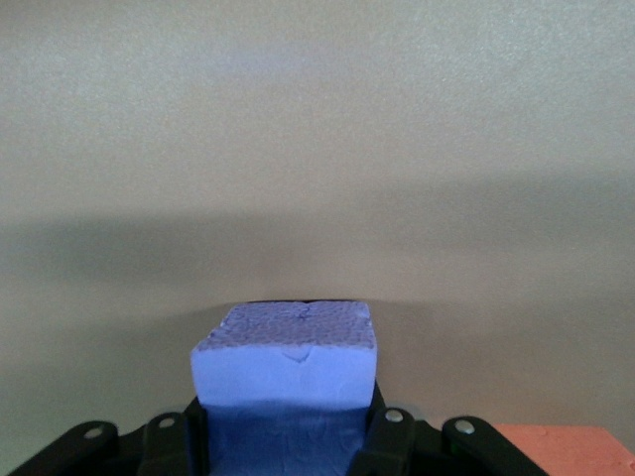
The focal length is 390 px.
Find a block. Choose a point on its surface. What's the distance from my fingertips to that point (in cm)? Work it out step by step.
Where the fingertips would meet: at (294, 379), depth ≈ 16.4 cm
Block: at (283, 374), depth ≈ 11.4 cm
Ahead = object depth - fingertip depth = 11.4 - 16.4 = -5.0 cm
Right of the fingertips ≈ 0.0 cm
Down from the fingertips ≈ -2.0 cm
Total distance = √(ahead² + right² + down²) = √((-5.0)² + 0.0² + (-2.0)²) = 5.4 cm
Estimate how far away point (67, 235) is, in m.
0.179
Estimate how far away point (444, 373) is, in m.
0.187
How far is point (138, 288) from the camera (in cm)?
18.3
